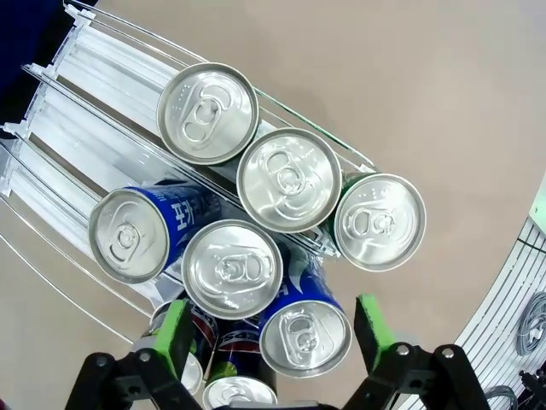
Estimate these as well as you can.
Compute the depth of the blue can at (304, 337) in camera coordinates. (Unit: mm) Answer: About 159mm.
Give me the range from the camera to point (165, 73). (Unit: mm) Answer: About 269mm.
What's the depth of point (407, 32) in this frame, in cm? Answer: About 27.5cm.
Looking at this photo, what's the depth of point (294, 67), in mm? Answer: About 278mm.
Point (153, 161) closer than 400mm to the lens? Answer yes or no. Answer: Yes.
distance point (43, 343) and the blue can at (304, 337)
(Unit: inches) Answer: About 15.2in.
